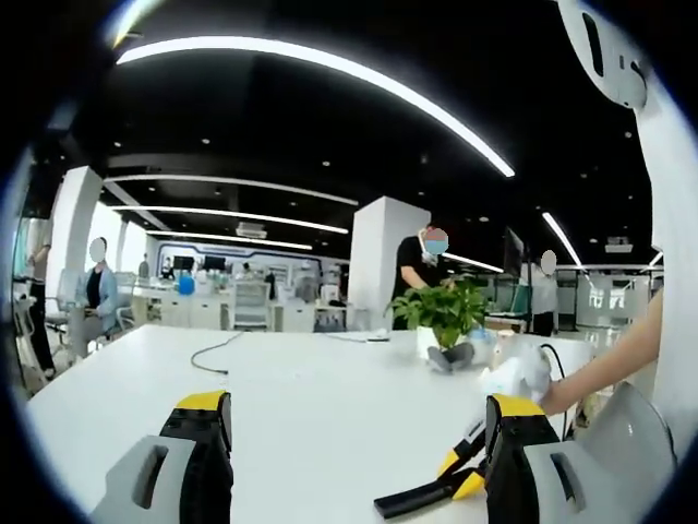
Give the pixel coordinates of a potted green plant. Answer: (442, 311)
